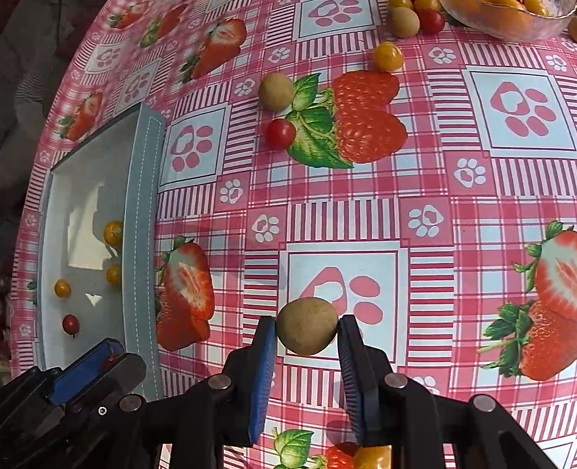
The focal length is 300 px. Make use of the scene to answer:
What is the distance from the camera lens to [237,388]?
7.8 centimetres

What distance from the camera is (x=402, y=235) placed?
0.156 metres

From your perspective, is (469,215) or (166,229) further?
(166,229)

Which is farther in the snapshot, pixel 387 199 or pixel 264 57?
pixel 264 57

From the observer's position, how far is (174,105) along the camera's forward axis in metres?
0.263

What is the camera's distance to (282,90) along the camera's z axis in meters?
0.184

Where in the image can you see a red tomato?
(280, 133)

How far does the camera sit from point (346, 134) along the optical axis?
0.593ft

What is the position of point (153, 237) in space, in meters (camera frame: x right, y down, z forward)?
(-0.112, 0.001, 0.229)

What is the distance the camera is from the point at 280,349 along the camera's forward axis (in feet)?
0.562

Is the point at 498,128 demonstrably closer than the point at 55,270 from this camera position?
Yes

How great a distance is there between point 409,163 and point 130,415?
17.6 centimetres

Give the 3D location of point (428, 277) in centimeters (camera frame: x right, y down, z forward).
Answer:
(7.4, 2.2, 14.5)

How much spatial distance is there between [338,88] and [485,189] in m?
0.119

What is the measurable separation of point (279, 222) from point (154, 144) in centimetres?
14.5

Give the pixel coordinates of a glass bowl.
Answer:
(550, 18)

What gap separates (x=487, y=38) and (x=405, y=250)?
18.0 cm

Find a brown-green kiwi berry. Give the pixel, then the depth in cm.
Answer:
(307,325), 11.0 cm

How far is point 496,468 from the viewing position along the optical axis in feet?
0.124

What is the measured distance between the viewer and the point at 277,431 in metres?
0.161
